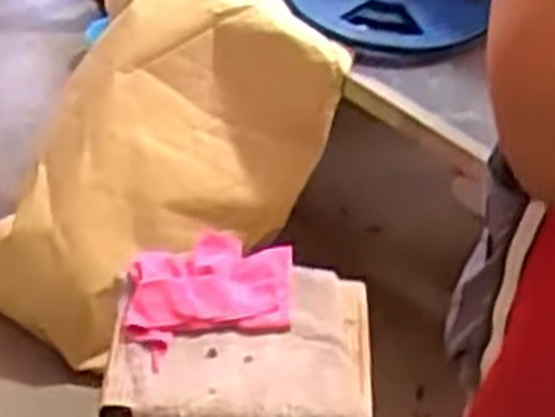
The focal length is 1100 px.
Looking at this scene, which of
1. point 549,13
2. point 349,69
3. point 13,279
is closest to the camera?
point 549,13

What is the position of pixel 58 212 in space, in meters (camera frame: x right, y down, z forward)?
(-0.304, 0.005, 1.559)

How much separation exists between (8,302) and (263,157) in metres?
0.46

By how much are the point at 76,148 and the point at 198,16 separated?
25.6 cm

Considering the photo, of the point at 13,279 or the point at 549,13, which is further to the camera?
the point at 13,279

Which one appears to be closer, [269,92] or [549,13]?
[549,13]

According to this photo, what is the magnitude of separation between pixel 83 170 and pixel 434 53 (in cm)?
51.7

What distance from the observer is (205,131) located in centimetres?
154.9

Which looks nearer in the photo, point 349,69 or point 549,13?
point 549,13

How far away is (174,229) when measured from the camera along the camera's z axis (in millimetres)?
1557

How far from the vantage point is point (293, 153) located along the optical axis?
1.55 m

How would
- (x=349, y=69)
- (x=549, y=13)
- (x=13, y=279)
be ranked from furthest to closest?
(x=13, y=279) > (x=349, y=69) > (x=549, y=13)

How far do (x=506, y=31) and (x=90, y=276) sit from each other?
1.22m

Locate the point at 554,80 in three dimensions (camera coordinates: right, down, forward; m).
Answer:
(0.110, -0.051, 0.429)

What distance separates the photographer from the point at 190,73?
1.56m

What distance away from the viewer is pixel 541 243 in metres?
0.70

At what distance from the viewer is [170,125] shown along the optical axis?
154.6 centimetres

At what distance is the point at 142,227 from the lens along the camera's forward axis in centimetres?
156.7

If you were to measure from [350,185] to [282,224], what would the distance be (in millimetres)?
138

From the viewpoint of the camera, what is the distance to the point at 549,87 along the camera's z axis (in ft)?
1.42

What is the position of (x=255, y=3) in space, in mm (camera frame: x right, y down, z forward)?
(-30, -286, 1534)

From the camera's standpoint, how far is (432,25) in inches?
60.53

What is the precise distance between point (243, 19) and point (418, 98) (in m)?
0.27
